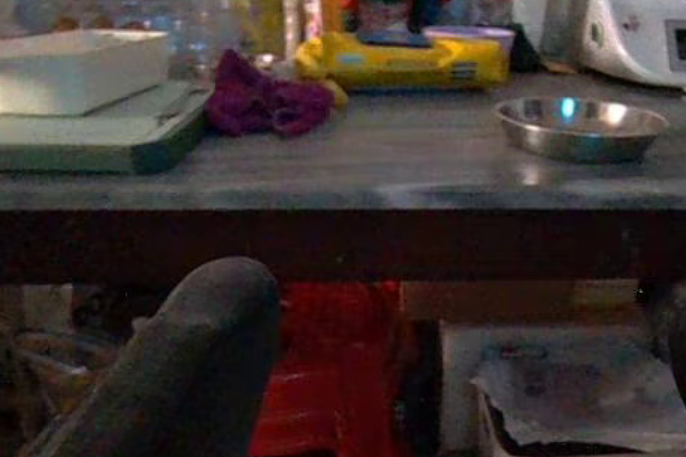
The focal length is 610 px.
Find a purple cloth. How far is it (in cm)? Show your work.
Location: (263, 105)
Opposite edges: (213, 86), (318, 125)
Span in the image = √((318 − 213)² + (125 − 86)²) = 112 px
Physical span ≈ 10.8 cm
Depth = focal length × physical span ÷ span in the image = 610 × 10.8 ÷ 112 = 58.8 cm
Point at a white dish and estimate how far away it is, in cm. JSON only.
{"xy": [65, 69], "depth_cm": 48.1}
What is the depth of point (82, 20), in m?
0.887
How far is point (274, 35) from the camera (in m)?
0.942
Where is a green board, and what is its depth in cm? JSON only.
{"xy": [79, 147], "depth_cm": 43.3}
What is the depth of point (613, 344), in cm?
104.9
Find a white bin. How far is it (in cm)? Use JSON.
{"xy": [588, 451], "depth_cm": 90.8}
